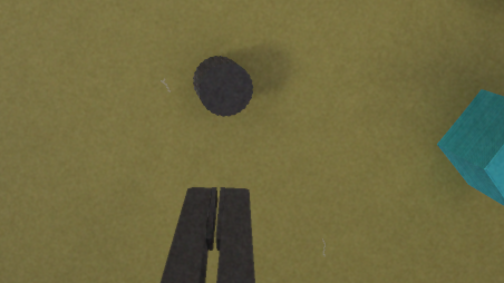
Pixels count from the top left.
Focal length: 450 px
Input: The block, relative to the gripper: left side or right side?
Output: Right
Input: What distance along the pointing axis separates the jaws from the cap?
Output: Around 7.2 cm
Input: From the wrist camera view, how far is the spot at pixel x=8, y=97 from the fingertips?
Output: Around 12.2 cm
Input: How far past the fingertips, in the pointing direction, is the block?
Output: Around 7.6 cm
